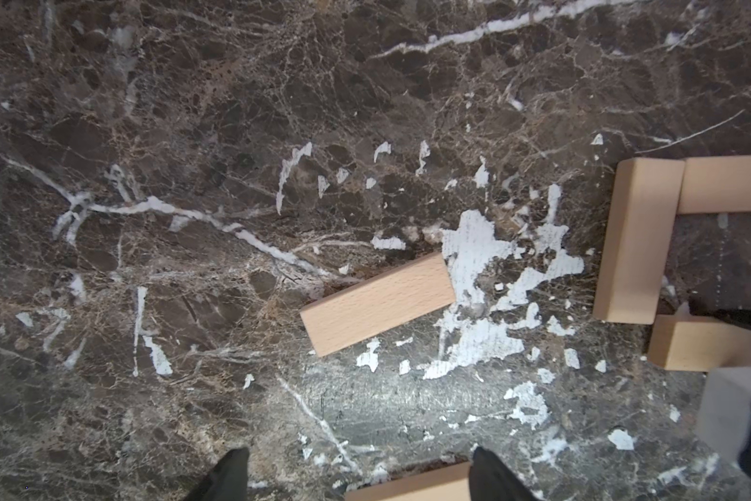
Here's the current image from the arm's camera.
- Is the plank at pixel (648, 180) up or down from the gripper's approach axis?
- Up.
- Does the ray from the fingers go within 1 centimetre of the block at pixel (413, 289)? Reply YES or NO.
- NO.
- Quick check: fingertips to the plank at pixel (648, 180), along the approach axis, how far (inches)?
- ~4.9 inches.
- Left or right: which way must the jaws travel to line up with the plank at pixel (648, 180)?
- Right.
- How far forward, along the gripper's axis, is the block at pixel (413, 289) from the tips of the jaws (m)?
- ~0.105 metres.
